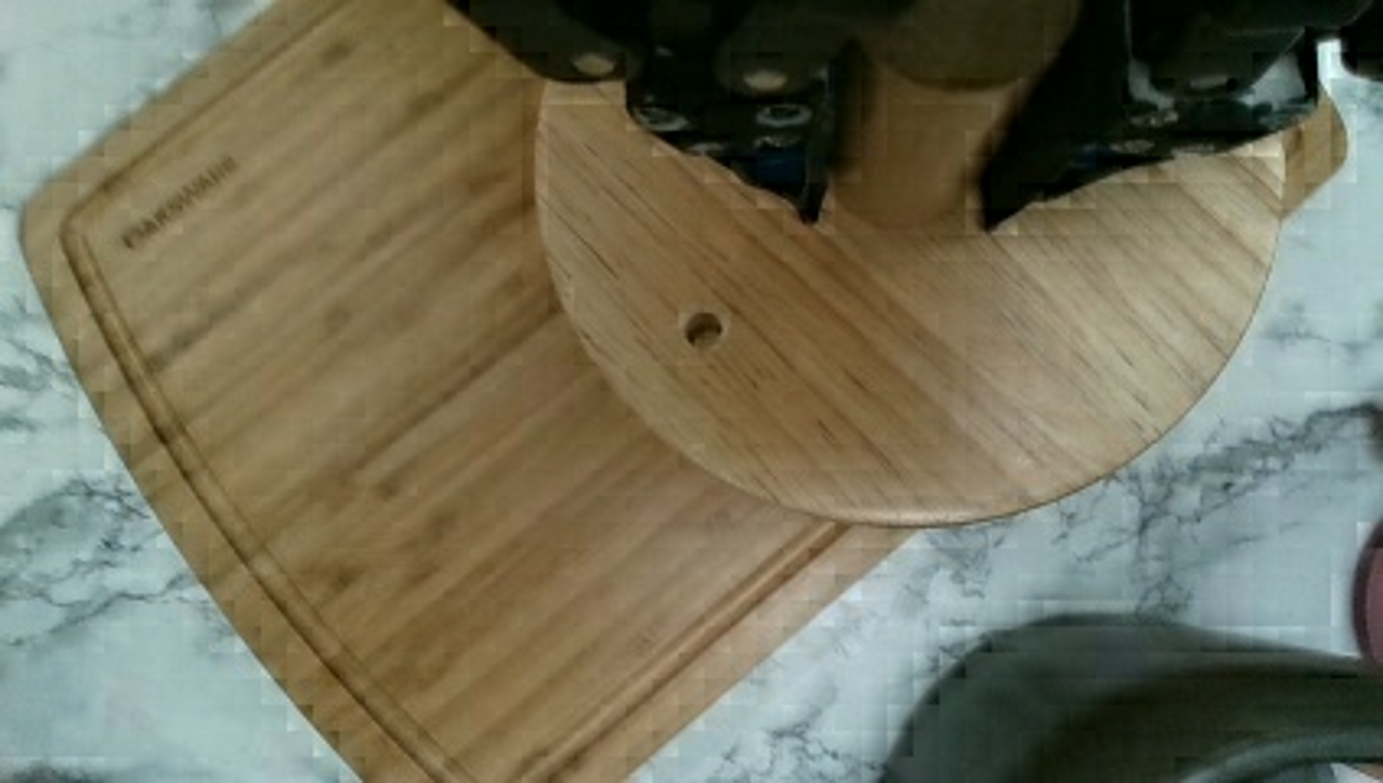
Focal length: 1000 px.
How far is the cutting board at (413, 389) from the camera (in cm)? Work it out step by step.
Actual span ≈ 29.8 cm
Edge pixels: (173, 89), (680, 723)
Span in the image = √((680 − 173)² + (723 − 89)²) = 812 px
Depth = focal length × actual span / span in the image = 1000 × 29.8 / 812 = 36.7 cm
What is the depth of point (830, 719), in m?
0.35
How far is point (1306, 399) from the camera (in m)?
0.37
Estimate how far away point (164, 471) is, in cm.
35.7
